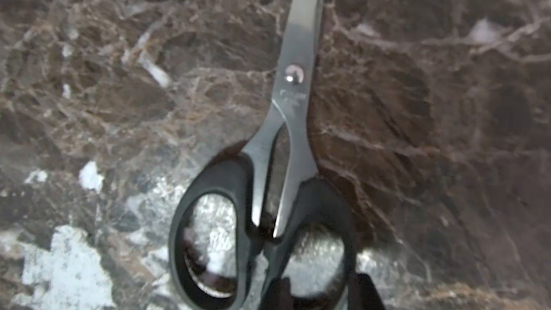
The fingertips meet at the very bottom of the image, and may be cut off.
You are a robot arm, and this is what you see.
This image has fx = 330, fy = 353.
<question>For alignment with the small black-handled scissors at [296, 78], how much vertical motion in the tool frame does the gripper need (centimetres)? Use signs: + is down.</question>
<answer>-5</answer>
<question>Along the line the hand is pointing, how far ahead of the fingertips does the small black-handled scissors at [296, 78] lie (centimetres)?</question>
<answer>3</answer>
